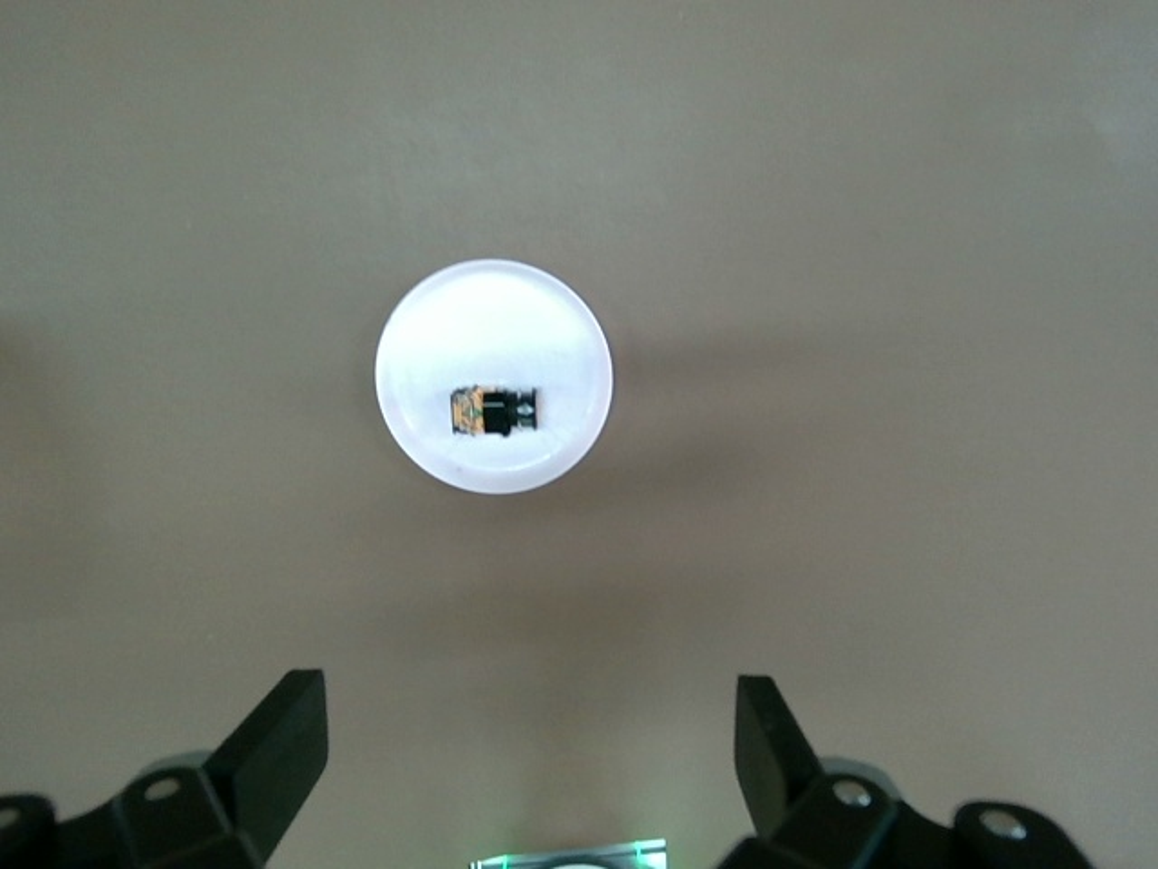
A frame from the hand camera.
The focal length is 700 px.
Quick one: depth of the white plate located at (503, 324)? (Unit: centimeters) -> about 54.9 cm
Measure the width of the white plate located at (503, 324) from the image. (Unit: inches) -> about 7.3 in
